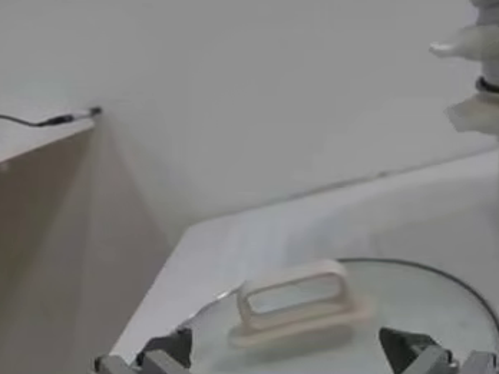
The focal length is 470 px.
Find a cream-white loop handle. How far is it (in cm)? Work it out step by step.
Pixel: (310, 308)
Opposite edges: (289, 270), (299, 319)
Size in the image = √((299 - 289)² + (319 - 270)²) = 50 px
True size ≈ 4.0 cm
Distance = focal length · true size / size in the image = 470 · 4.0 / 50 = 37.6 cm
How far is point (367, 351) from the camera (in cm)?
35.0
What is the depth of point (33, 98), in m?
0.736
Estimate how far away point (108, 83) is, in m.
0.718
